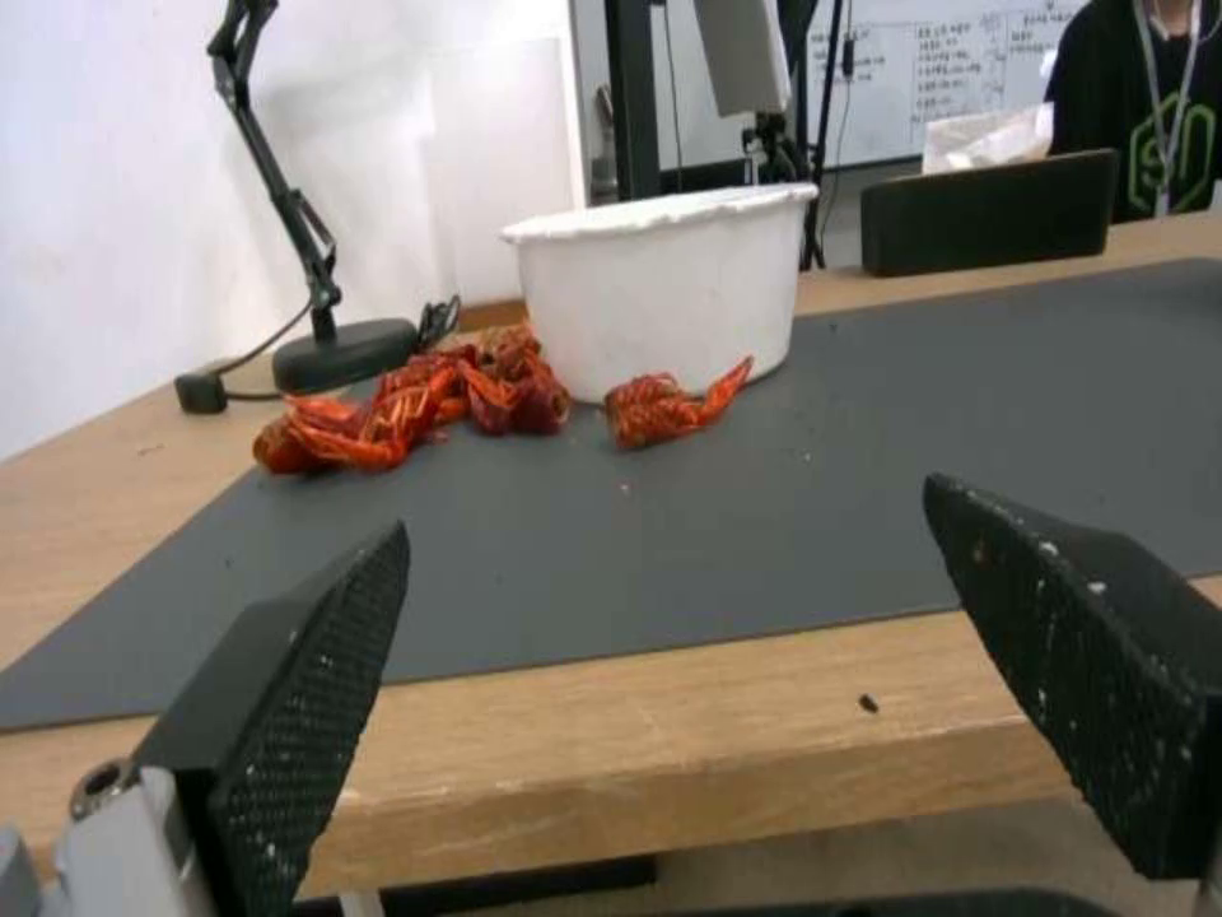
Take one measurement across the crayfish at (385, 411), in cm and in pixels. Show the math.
True size: about 18.0 cm
Edge pixels: (254, 440), (553, 375)
Size in the image = sqrt((553 - 254)^2 + (440 - 375)^2) = 306 px
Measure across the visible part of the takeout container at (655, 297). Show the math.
True size: about 18.0 cm
Edge pixels: (529, 316), (796, 276)
Size in the image = sqrt((796 - 529)^2 + (316 - 276)^2) = 270 px
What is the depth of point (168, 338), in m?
0.793
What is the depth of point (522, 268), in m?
0.416
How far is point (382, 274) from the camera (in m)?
0.772
